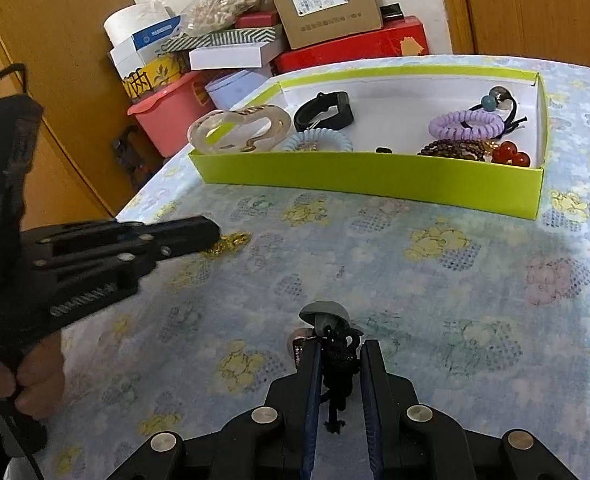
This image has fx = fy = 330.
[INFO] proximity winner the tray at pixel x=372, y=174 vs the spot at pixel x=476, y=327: The spot at pixel x=476, y=327.
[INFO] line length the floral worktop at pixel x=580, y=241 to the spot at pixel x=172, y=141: 98.9 cm.
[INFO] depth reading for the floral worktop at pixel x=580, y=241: 11.8 cm.
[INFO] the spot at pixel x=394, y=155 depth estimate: 16.4 cm.
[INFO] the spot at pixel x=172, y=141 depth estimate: 91.3 cm.
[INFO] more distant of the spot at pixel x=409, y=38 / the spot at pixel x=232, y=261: The spot at pixel x=409, y=38.
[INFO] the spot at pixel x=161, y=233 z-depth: 17.3 cm.
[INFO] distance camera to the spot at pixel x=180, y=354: 16.9 cm.
